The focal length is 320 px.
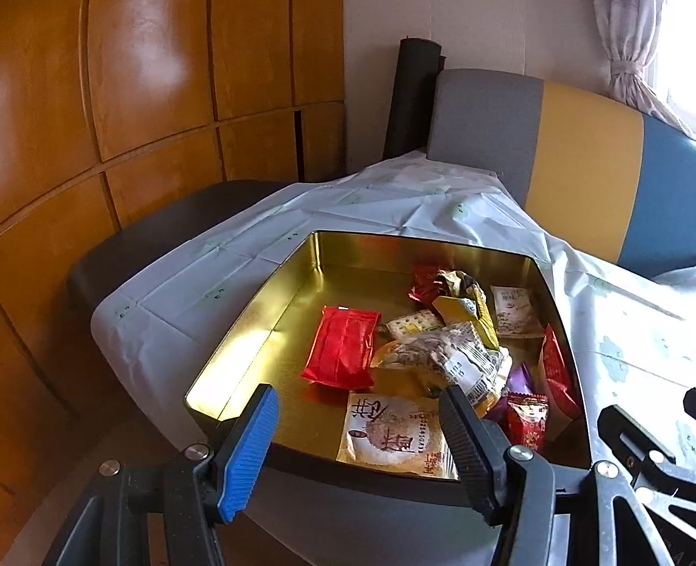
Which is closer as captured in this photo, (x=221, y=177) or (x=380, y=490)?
(x=380, y=490)

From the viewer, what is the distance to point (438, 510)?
0.541 feet

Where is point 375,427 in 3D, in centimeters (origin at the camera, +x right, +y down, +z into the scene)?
(1.8, 9.7, 19.9)

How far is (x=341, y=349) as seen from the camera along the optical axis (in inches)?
10.89

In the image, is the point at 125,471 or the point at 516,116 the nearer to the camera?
the point at 125,471

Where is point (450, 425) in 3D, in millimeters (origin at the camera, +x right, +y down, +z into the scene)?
(34, 47, 94)

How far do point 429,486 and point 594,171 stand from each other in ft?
3.477

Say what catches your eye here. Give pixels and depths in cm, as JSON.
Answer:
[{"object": "white round-cake packet", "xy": [391, 434], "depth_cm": 19.3}, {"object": "dark seat", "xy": [159, 248], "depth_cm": 51.3}, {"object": "red packet", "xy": [342, 346], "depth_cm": 28.0}, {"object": "gold tin box", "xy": [283, 300], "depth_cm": 33.9}]

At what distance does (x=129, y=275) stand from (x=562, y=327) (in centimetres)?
59.3

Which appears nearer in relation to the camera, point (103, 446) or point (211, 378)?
point (211, 378)

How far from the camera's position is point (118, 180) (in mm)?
608

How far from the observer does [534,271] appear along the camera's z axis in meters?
0.316

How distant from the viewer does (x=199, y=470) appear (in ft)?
0.211

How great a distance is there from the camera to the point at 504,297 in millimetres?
320

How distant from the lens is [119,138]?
57.1 cm

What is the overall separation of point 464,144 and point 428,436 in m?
1.019

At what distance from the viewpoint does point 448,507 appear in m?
0.166

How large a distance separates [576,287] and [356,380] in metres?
0.346
